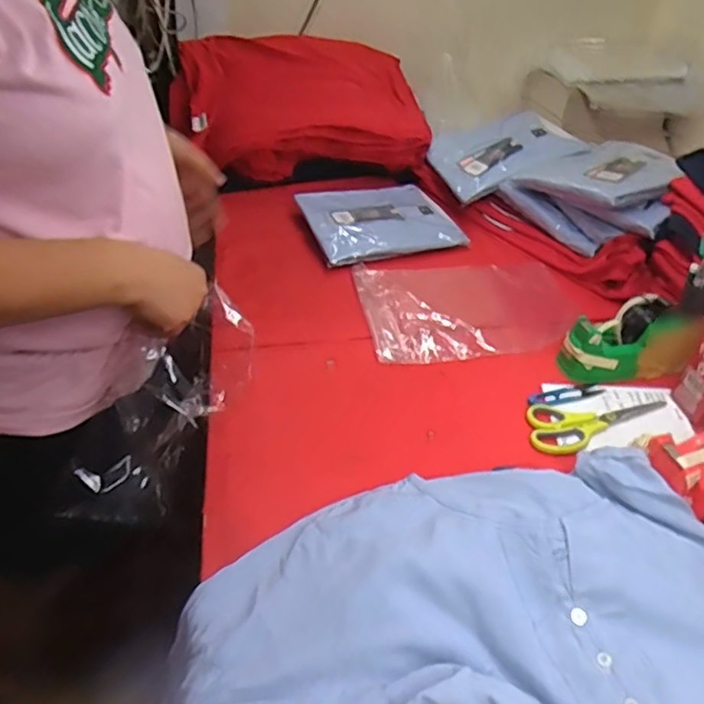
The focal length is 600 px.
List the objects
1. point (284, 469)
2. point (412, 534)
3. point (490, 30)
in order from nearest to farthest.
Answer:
1. point (412, 534)
2. point (284, 469)
3. point (490, 30)

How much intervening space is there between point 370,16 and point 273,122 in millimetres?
395

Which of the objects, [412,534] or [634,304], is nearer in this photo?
[412,534]

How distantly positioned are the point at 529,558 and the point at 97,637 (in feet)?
3.499

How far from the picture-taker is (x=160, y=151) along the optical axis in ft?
2.111

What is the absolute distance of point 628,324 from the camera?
77.3 centimetres

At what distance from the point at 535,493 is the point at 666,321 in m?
0.343

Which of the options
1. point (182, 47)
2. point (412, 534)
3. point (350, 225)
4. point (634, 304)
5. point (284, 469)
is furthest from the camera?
point (182, 47)

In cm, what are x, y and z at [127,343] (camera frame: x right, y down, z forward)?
(-25.5, -1.0, 68.1)

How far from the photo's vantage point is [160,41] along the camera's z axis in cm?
120.2

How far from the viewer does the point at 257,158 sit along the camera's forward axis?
1.071 m

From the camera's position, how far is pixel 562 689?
1.489ft

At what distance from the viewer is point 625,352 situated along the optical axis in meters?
0.773

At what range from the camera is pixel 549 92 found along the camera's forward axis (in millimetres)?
1432

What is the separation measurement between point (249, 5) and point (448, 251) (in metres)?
0.777

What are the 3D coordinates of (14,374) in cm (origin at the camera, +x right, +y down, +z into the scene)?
(-35.6, 2.4, 63.3)

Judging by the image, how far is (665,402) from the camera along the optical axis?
74.9cm

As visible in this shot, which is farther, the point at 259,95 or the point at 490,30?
the point at 490,30

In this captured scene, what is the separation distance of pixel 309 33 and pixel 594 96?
0.654m

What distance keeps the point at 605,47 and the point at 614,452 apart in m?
1.222

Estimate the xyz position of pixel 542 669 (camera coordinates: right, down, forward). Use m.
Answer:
(0.148, 0.247, 0.465)

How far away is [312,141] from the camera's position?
111.6 cm

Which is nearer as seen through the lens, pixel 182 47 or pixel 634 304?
pixel 634 304
